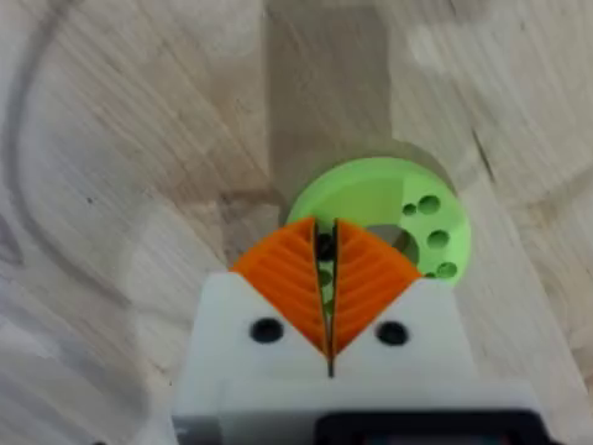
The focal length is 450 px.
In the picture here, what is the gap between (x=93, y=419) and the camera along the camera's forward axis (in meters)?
0.285

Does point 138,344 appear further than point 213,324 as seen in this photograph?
Yes

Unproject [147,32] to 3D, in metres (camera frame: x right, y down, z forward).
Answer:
(-0.058, -0.074, 0.178)

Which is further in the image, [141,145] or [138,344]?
[138,344]

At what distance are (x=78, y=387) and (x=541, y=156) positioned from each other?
0.925 feet

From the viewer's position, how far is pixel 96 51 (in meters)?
0.180

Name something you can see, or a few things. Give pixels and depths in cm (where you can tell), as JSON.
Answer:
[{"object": "small dark screw", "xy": [323, 247]}, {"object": "green disc", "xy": [393, 223], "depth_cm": 20.1}]

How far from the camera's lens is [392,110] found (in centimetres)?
19.5

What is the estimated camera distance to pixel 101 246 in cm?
22.4

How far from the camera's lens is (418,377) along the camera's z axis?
0.116 m

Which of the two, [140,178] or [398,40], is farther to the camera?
[140,178]

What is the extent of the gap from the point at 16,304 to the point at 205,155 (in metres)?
0.132

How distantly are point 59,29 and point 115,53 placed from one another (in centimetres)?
2.1

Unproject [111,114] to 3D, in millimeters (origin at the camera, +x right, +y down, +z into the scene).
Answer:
(-77, -45, 193)

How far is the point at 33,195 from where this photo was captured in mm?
210

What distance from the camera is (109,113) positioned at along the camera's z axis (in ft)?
0.631

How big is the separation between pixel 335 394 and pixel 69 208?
0.162 m

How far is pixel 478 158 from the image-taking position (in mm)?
208
